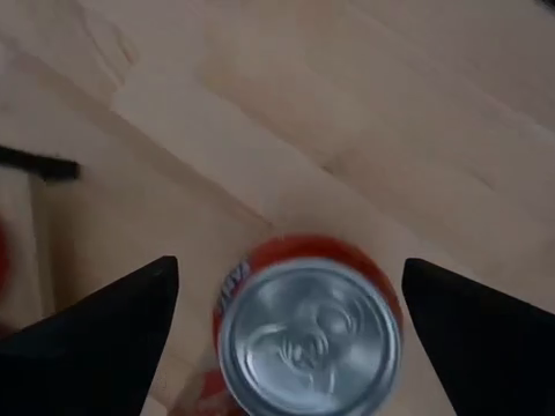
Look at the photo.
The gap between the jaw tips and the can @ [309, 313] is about fourteen millimetres.
